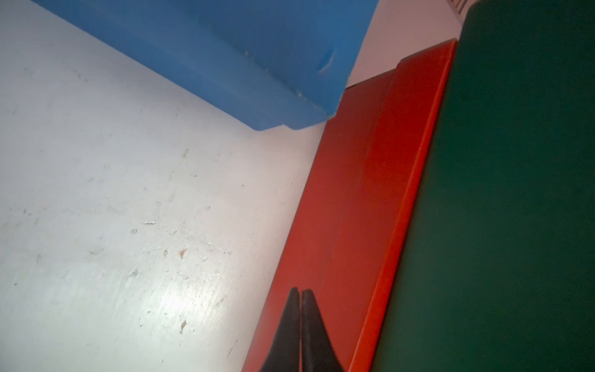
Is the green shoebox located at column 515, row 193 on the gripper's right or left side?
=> right
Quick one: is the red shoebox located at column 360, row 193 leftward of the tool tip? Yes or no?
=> no
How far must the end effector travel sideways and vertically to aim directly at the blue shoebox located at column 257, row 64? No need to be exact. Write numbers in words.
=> left by one centimetre, up by nine centimetres
